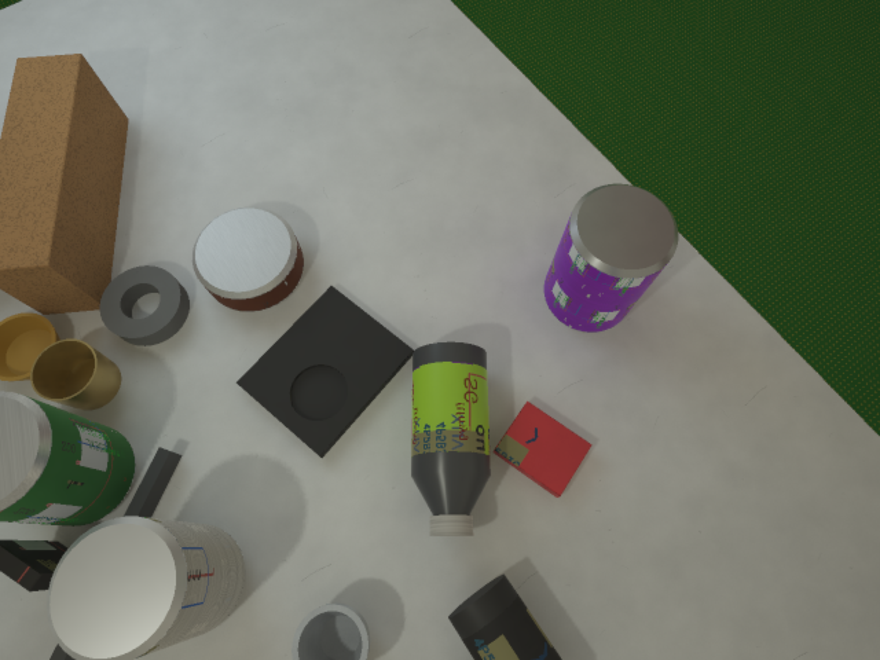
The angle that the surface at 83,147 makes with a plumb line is 0 degrees.
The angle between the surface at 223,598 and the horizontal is 90 degrees.
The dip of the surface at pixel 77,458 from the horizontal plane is 90 degrees.
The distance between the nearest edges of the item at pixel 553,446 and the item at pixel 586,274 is 0.076 metres.
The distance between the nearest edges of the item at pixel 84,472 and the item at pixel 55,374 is 0.011 metres.
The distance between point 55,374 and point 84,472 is 0.118 metres.
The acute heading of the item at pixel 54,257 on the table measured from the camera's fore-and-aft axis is 7 degrees.
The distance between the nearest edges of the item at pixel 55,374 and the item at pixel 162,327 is 0.018 metres.
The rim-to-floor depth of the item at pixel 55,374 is 0.036 metres.
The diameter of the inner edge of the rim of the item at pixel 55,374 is 0.045 metres.
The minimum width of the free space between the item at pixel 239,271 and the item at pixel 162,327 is 0.018 metres.
